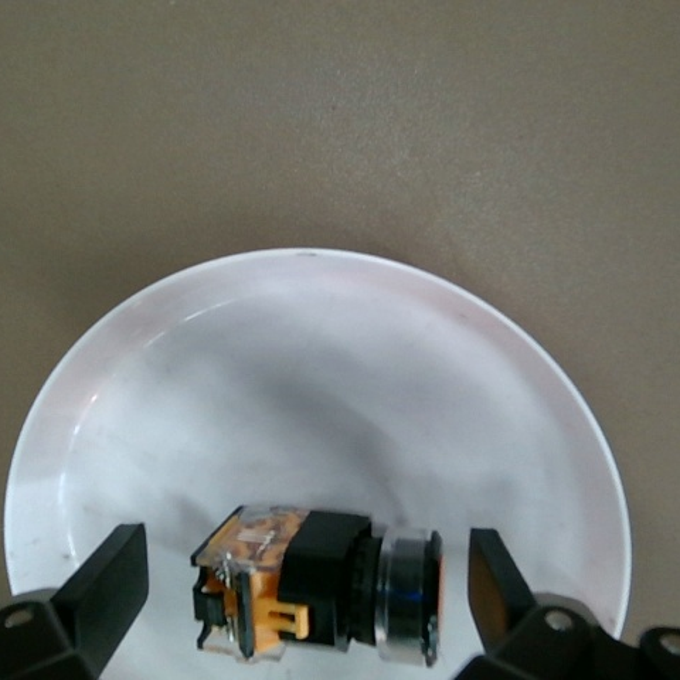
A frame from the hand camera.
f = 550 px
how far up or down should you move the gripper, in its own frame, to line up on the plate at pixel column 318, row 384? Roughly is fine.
up: 5 centimetres
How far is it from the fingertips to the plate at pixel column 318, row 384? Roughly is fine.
5 centimetres
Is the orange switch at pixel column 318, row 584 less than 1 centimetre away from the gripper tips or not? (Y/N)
N
